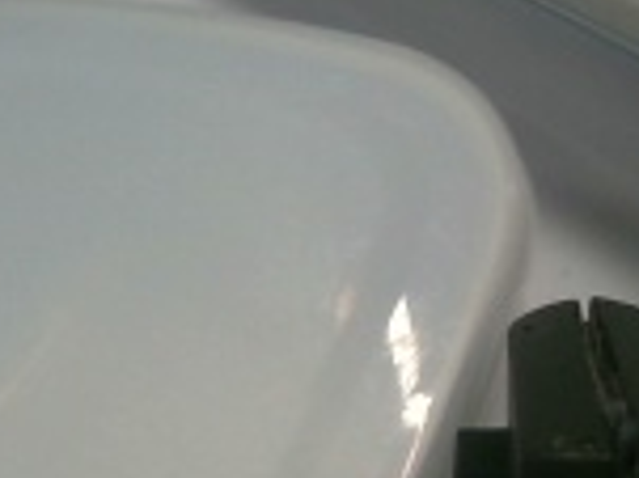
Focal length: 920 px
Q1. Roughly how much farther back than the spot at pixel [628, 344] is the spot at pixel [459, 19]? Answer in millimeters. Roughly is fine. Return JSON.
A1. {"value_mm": 128}

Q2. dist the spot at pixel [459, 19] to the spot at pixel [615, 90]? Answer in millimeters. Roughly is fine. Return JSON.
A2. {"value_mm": 45}

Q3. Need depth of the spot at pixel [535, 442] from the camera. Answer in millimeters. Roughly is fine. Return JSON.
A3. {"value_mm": 77}

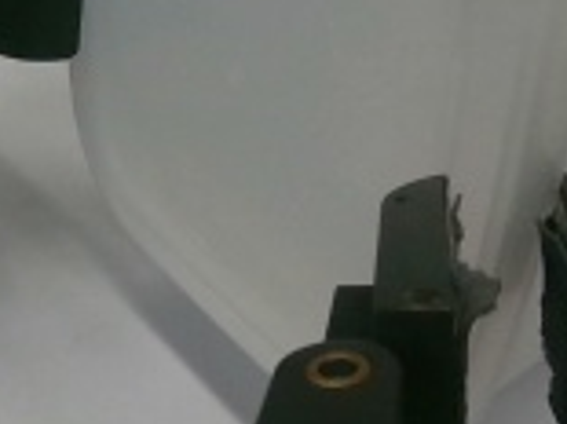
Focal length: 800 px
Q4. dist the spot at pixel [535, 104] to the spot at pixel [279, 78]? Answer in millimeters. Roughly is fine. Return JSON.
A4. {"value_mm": 62}

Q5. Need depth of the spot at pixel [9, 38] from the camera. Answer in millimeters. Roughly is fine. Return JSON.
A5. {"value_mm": 180}

